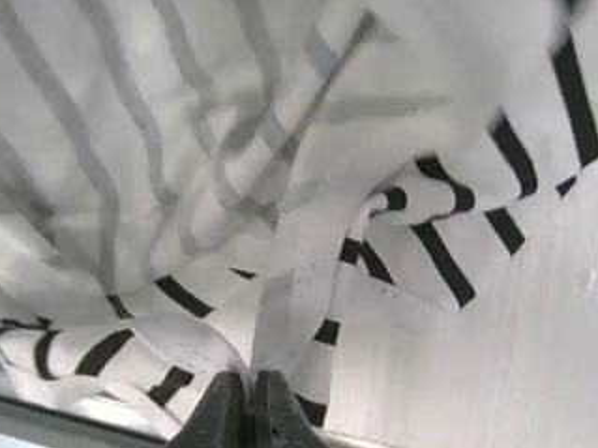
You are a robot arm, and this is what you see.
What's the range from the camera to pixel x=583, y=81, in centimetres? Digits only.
16.2
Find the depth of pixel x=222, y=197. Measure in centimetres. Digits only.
18.1
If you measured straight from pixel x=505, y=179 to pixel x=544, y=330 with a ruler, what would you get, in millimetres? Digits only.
46
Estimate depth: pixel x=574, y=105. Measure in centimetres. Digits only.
16.6
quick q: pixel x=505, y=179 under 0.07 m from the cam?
Nope.
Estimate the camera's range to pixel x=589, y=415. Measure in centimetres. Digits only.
19.3
